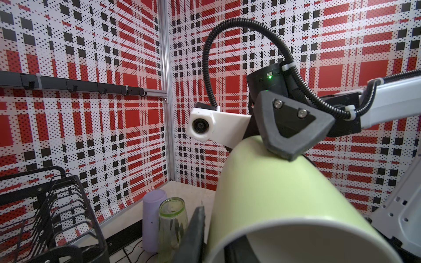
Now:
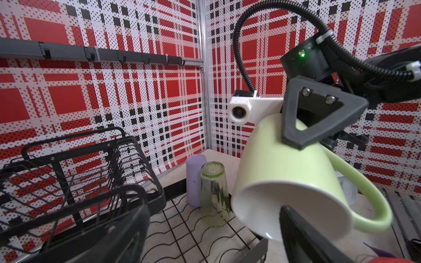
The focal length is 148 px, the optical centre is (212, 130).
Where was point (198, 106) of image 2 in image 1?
[161, 135]
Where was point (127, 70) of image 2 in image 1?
[77, 99]
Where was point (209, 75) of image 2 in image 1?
[172, 105]
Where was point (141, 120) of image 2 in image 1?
[91, 154]
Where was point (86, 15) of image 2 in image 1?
[29, 40]
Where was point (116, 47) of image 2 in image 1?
[66, 75]
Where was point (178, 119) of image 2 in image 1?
[137, 150]
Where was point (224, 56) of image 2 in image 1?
[187, 90]
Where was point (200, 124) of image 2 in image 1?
[162, 154]
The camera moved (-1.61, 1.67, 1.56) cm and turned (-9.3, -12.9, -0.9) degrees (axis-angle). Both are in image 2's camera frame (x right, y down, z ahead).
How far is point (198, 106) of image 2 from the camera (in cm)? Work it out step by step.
Same point in image 1: (161, 135)
Lens distortion: small
Corrected for the turn = (161, 135) rotated by (9.3, 12.9, 0.9) degrees = (196, 111)
Parallax in y = 111 - 106 = 5 px, too small to triangulate
Depth ≈ 83.6 cm
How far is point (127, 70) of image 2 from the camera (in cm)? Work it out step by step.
Same point in image 1: (77, 99)
Lens distortion: small
Corrected for the turn = (77, 99) rotated by (9.3, 12.9, 0.9) degrees = (125, 78)
Parallax in y = 78 - 70 = 8 px, too small to triangulate
Depth ≈ 51.9 cm
